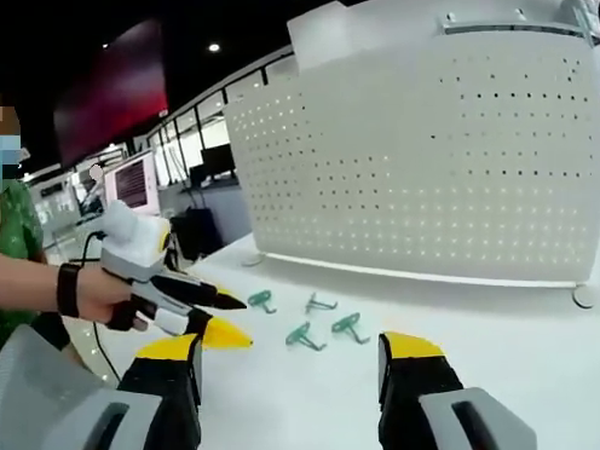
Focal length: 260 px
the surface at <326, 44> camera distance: 2.276 m.
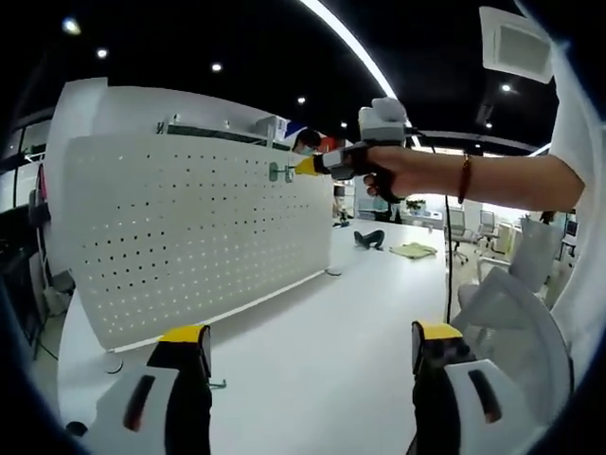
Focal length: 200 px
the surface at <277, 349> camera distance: 0.313 m.
